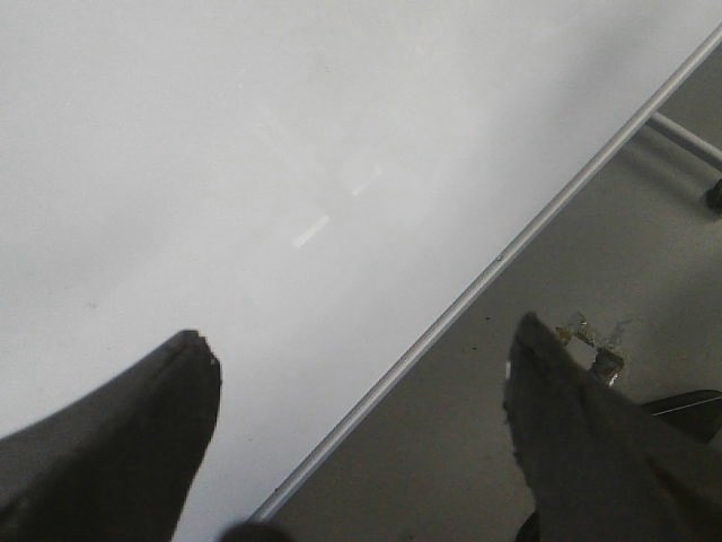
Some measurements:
Question: What distance is the point at (144, 452) from the camera at, in m? Leave out the unit.
Answer: 0.086

Question: What distance is the point at (580, 471) from the camera at, in m? Leave out the unit.
Answer: 0.087

Question: What distance is the point at (701, 49) from the camera at, in m? Leave out the unit.
Answer: 0.521

Question: What distance is the point at (537, 302) from the camera at, in m? Leave out the unit.
Answer: 1.151

Question: What distance is the point at (697, 209) from the camera at, in m? Leave out the unit.
Answer: 1.173

